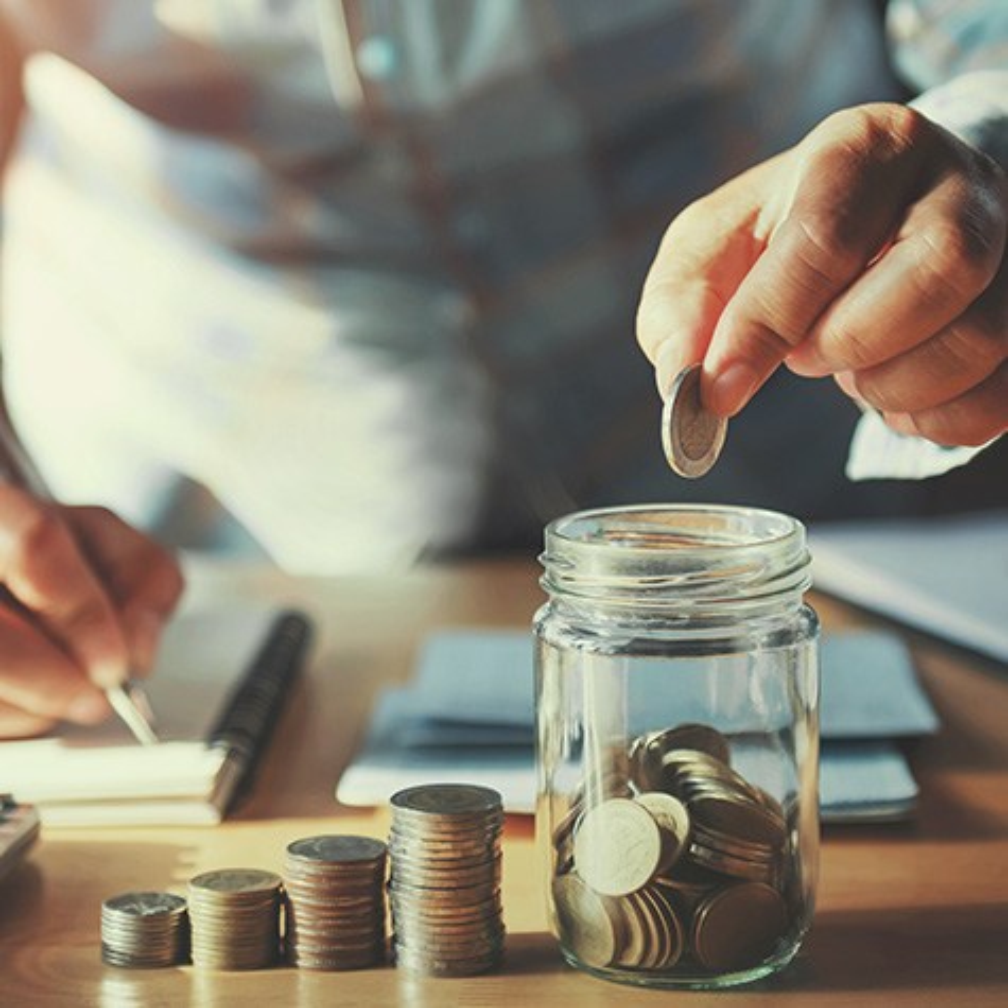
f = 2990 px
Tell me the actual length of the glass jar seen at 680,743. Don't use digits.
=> Ten centimetres
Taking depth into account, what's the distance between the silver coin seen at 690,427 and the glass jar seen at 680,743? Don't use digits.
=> Eight centimetres
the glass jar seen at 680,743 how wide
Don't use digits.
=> Six centimetres
